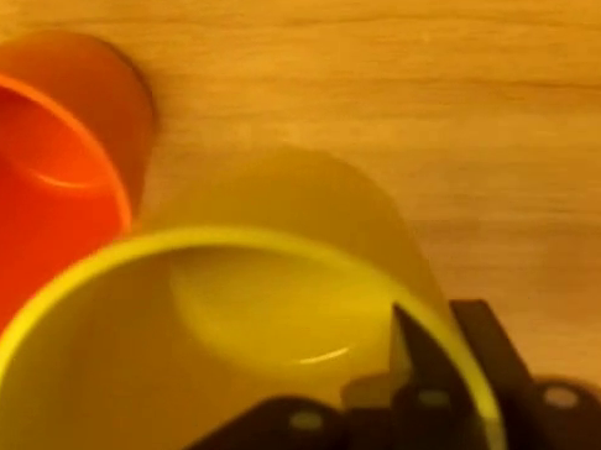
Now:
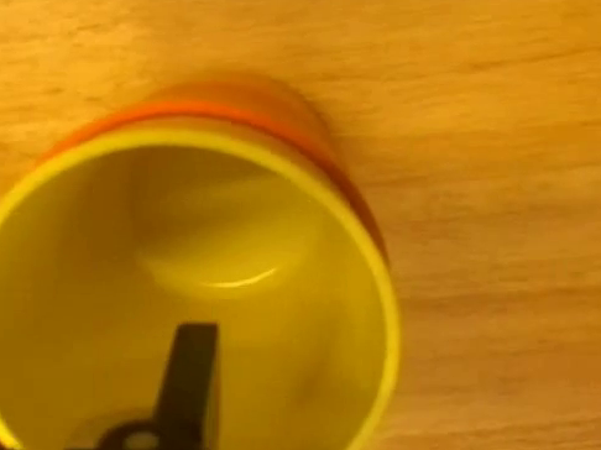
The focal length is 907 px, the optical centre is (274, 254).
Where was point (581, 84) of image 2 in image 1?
[385, 45]
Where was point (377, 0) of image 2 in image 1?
out of view
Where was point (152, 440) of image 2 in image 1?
on the gripper
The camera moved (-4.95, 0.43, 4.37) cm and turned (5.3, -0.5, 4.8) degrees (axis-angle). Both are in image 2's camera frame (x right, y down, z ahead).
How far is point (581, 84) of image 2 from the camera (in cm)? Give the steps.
Match in image 1: (385, 45)
Lens distortion: small
Corrected for the turn = (385, 45) rotated by (-5.3, 0.5, -4.8) degrees = (377, 123)
Disparity in x = 377 - 581 = -204 px
Pixels from centre = 377 - 274 = 103 px
Depth = (focal length * move right - pixels from centre * move ahead) / disparity = (907 * (-4.95) - 103 * 4.37) / (-204) = (-4489.65 - 450.11) / (-204) = -4939.76 / (-204) = 24.2 cm
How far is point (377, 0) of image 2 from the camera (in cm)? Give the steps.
Match in image 1: out of view, so can't triangulate
Depth by eye: about 23.6 cm
